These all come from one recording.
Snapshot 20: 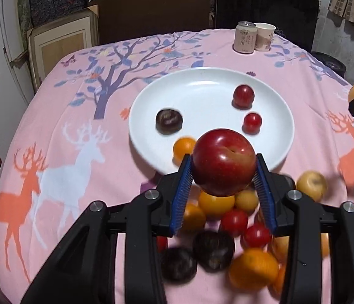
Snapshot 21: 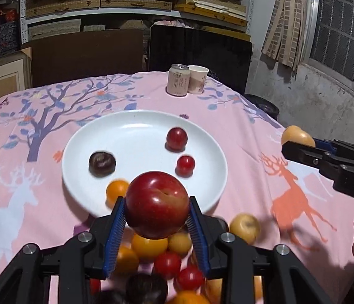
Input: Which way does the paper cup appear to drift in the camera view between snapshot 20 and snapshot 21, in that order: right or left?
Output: left
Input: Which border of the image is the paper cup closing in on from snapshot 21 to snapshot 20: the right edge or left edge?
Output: right edge
